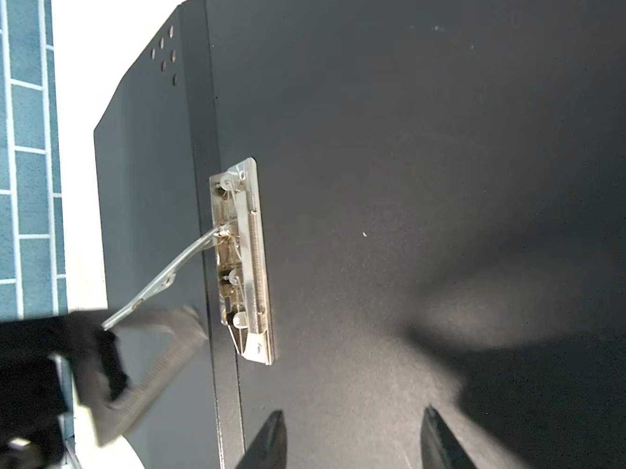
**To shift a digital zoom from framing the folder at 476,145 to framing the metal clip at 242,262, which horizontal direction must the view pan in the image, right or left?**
left

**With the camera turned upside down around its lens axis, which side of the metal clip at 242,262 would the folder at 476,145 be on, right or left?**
left

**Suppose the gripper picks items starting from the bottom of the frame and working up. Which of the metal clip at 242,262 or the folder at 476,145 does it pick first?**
the metal clip

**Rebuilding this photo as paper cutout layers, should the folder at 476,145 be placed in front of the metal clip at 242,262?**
yes

